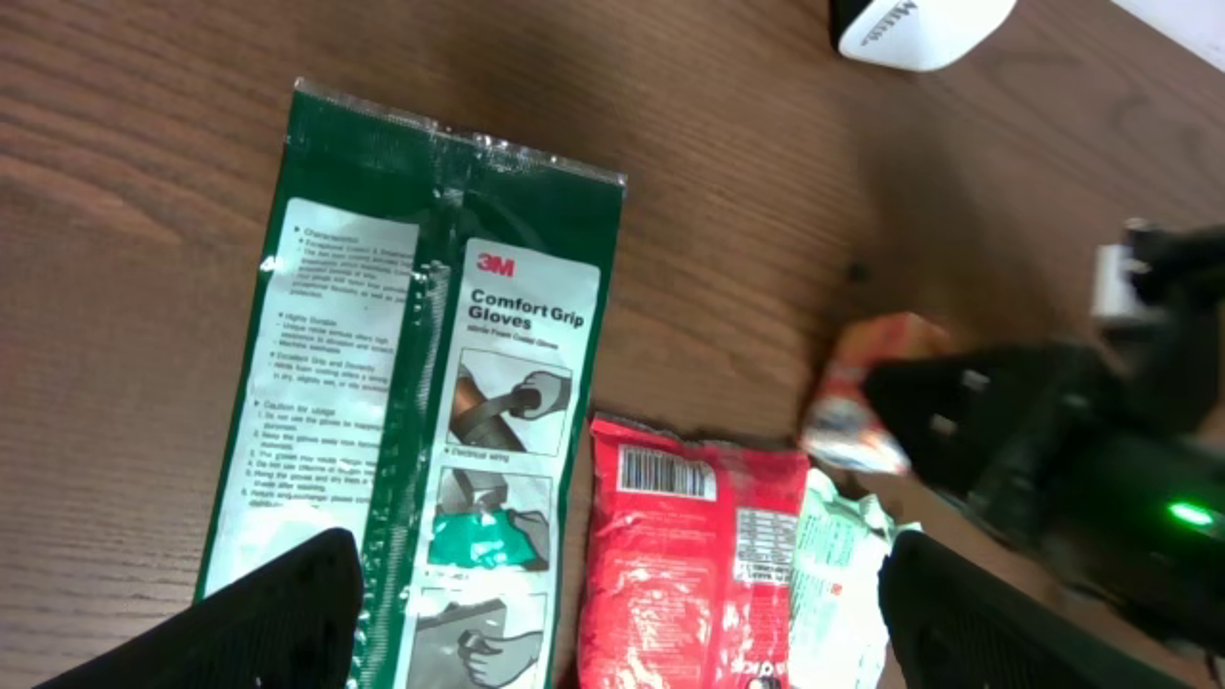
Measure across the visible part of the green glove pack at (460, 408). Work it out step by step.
Actual size ≈ 13.5 cm
Edge pixels: (243, 367), (581, 431)
Size in the image = √((581 − 243)² + (431 − 367)²) = 344 px
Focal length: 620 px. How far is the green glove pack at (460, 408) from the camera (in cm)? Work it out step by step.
Distance = focal length × actual size / size in the image = 620 × 13.5 / 344 = 24.3 cm
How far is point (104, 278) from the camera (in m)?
0.22
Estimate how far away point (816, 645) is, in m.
0.29
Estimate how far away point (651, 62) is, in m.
0.31
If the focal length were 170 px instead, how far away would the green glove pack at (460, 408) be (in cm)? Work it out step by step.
Distance = focal length × actual size / size in the image = 170 × 13.5 / 344 = 6.7 cm
